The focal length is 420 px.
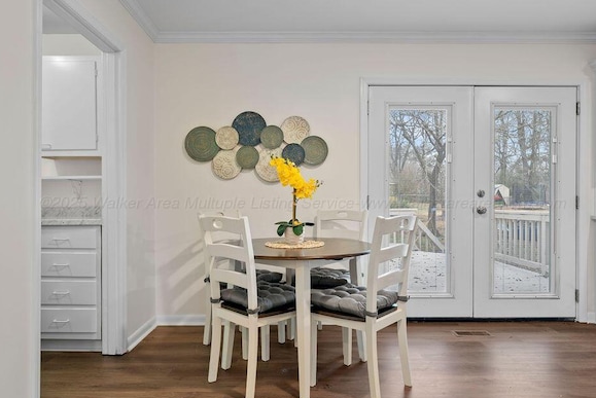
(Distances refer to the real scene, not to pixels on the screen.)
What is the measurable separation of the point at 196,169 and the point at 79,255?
1118mm

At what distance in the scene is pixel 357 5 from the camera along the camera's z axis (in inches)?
118

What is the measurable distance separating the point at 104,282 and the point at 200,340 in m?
0.81

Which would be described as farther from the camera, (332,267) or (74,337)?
(332,267)

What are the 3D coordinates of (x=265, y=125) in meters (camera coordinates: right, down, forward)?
(-0.27, -0.61, 3.49)

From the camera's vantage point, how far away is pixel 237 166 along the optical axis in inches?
137

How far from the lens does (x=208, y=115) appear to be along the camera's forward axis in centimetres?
351

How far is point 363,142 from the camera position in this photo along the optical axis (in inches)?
137

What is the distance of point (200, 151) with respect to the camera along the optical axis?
348 centimetres

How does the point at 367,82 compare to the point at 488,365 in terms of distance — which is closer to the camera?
the point at 488,365

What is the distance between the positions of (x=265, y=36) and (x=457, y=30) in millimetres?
1568

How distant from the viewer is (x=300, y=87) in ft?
11.5

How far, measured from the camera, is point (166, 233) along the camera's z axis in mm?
3509

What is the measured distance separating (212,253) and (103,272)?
1.00 meters

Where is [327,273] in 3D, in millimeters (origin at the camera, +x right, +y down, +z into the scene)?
(208, 515, 2907)

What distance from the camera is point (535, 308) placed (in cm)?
349

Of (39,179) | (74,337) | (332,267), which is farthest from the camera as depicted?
(332,267)

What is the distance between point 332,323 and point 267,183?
5.21ft

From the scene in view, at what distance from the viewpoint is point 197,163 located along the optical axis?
3.50 meters

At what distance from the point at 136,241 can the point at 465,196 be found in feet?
8.68

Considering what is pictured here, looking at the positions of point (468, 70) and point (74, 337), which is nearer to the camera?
point (74, 337)

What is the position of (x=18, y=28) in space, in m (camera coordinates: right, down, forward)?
(-1.16, -0.71, 1.76)

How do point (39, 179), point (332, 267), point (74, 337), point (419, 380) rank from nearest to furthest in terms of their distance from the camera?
1. point (39, 179)
2. point (419, 380)
3. point (74, 337)
4. point (332, 267)
